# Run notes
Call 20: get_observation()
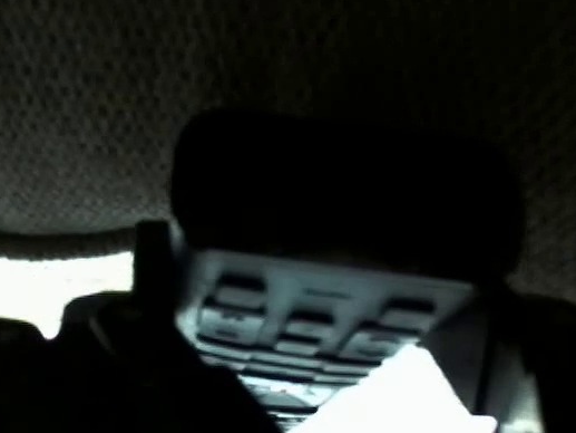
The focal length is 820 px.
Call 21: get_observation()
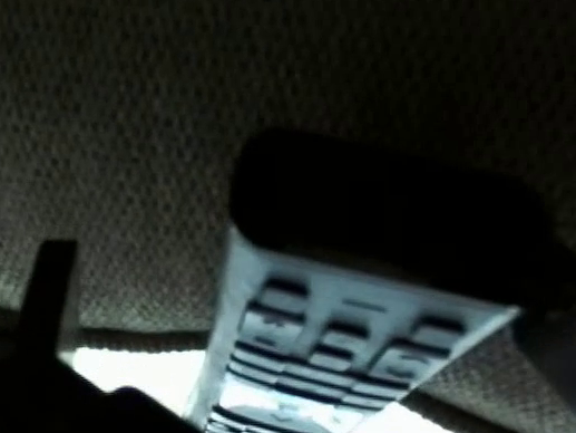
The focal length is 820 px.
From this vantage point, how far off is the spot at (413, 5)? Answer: 0.167m.
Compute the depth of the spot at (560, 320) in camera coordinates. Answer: 0.156m.
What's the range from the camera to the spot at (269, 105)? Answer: 0.177m.
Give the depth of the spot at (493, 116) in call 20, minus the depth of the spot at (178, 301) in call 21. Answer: -0.059m.
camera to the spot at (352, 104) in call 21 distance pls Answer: 0.175m.
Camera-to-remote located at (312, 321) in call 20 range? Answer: 0.137m.
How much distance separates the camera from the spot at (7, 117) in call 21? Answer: 0.187m.
